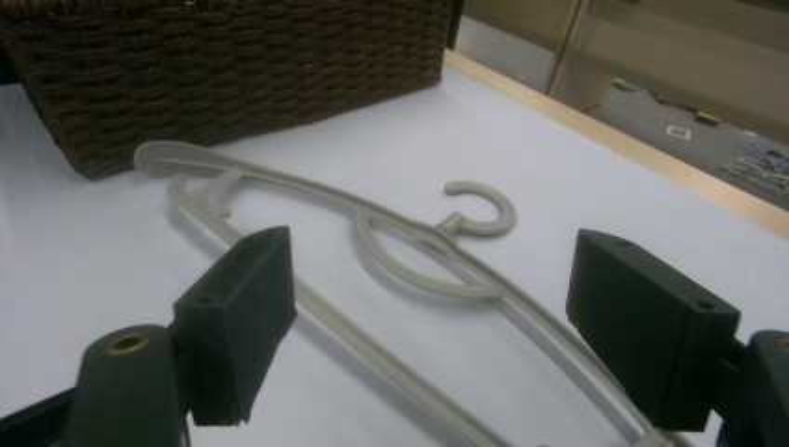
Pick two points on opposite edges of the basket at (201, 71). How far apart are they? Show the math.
Actual size ≈ 32.9 cm
Opposite edges: (26, 89), (412, 89)
Apparent size = 412 − 26 = 386 px
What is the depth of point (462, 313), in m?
0.24
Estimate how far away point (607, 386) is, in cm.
21.4
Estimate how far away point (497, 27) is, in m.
1.83
